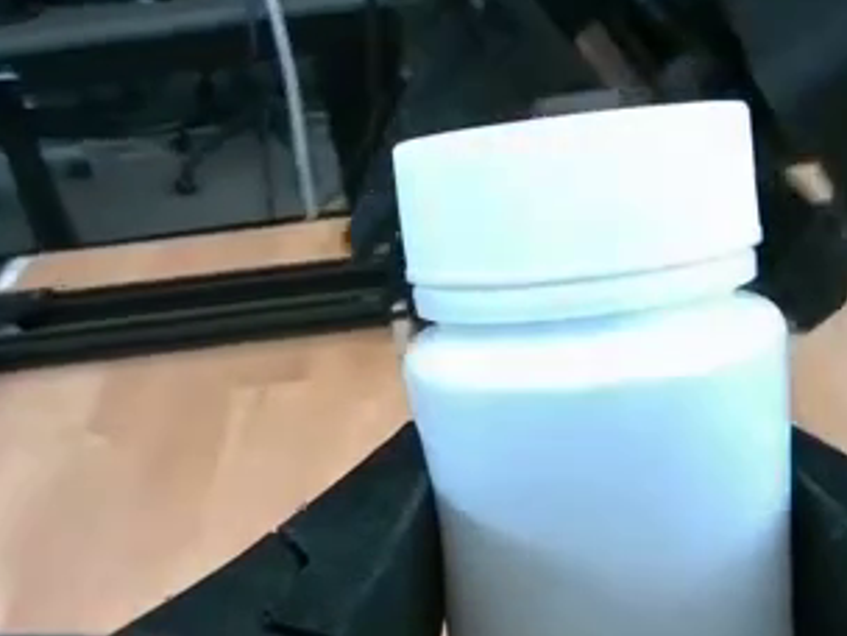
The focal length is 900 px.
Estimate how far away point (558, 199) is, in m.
0.077
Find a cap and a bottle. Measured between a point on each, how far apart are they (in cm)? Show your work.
Cap: at (611, 191), depth ≈ 7.7 cm
Bottle: at (600, 358), depth ≈ 7.8 cm
Gap across the image ≈ 1.4 cm
Depth gap = 7.8 − 7.7 = 0.1 cm
Distance = √(gap across the image² + depth gap²) = √(1.4² + 0.1²) = 1.4 cm
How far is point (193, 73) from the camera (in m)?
0.921
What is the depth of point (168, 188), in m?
2.877
